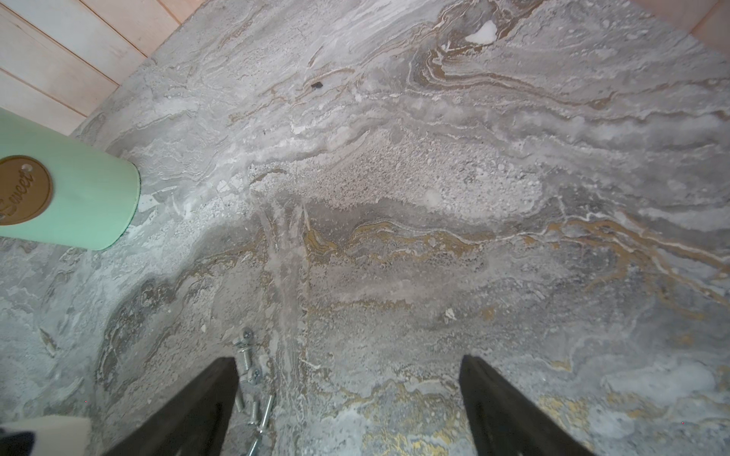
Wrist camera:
Need depth of point 355,434 from the camera.
A) 241 millimetres B) 539 millimetres C) 360 millimetres D) 161 millimetres
D)

Need depth of point 414,386 from the camera.
A) 156 millimetres B) 52 millimetres C) 90 millimetres D) 30 millimetres
A)

Need depth of point 411,391 from the camera.
A) 156 millimetres B) 273 millimetres C) 479 millimetres
A)

